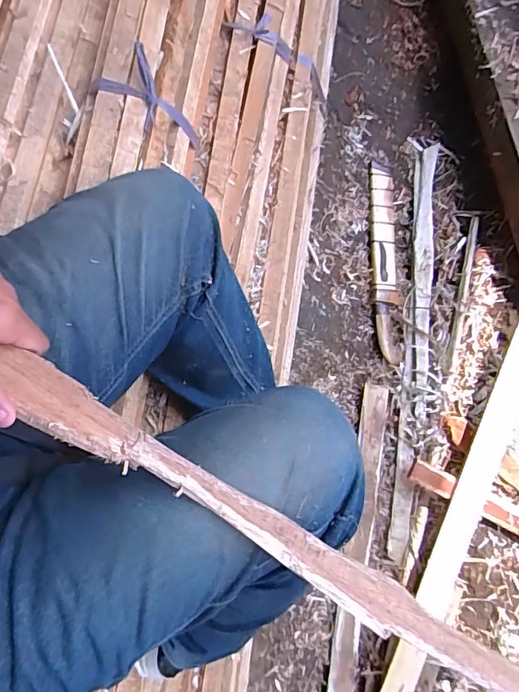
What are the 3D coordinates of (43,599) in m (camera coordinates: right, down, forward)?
(-0.142, 0.167, 0.306)

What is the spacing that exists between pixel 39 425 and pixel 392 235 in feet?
3.130

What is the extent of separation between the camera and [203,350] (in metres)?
0.548

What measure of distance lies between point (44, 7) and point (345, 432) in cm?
71.4

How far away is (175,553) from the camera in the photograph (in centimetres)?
31.9

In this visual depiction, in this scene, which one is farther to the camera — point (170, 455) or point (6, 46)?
point (6, 46)

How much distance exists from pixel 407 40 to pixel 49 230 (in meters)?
1.127

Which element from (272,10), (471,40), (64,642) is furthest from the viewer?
(471,40)

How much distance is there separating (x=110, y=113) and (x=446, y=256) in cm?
80.7

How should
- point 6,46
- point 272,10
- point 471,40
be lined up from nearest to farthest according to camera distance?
point 6,46 < point 272,10 < point 471,40

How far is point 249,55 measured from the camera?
0.753 meters

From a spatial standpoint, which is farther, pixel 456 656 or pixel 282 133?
pixel 282 133

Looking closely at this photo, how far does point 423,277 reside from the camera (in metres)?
1.060

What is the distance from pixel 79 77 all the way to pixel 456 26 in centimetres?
94.1

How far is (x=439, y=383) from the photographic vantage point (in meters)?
0.999

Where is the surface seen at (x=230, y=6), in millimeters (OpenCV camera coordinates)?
(-48, -562, 770)

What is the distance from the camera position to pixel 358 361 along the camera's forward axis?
41.33 inches

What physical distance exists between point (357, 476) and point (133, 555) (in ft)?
0.586

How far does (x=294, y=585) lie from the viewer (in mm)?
400

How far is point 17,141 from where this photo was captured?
0.615 metres

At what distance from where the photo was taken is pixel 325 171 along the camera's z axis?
1.057 meters

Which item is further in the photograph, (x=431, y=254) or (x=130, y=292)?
(x=431, y=254)

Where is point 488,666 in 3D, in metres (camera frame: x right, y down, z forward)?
(0.165, 0.230, 0.334)
